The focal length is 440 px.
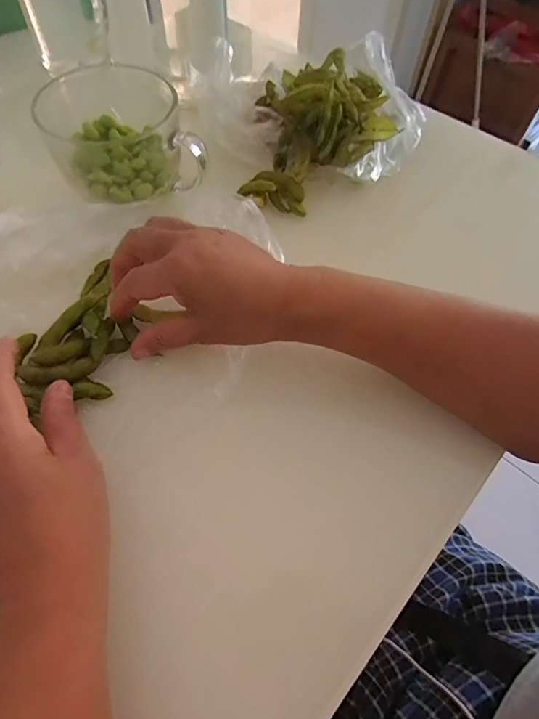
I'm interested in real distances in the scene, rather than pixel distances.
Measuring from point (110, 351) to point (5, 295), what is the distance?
3.43 inches

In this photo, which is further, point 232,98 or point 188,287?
point 232,98

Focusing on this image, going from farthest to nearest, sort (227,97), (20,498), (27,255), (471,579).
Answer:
(471,579)
(227,97)
(27,255)
(20,498)

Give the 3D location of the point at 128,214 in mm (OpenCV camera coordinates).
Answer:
(-108, -109, 340)

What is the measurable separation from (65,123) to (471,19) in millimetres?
1559

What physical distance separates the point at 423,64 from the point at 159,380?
6.260ft

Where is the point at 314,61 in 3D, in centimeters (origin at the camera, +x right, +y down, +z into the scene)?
(17.8, -119.1, 185.0)

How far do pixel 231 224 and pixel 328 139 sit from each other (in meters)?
0.126

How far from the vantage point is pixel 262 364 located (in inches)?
11.75

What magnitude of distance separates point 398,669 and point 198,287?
0.384 metres

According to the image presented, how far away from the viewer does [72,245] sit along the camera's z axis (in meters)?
0.334

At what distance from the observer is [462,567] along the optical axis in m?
0.480

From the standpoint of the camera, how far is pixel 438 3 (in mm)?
1525

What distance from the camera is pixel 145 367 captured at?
0.300 m

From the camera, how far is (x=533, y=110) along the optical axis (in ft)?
5.485

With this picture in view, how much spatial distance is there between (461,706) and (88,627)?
297 mm

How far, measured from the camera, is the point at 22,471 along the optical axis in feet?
0.610

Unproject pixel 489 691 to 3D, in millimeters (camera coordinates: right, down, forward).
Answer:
(165, 250, 317)

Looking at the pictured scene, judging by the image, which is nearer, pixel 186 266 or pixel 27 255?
pixel 186 266

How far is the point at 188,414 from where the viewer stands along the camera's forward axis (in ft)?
0.926

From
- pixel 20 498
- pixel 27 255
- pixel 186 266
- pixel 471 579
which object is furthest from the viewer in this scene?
pixel 471 579

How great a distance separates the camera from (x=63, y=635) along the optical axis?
0.171 m

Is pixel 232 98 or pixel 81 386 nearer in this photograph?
pixel 81 386
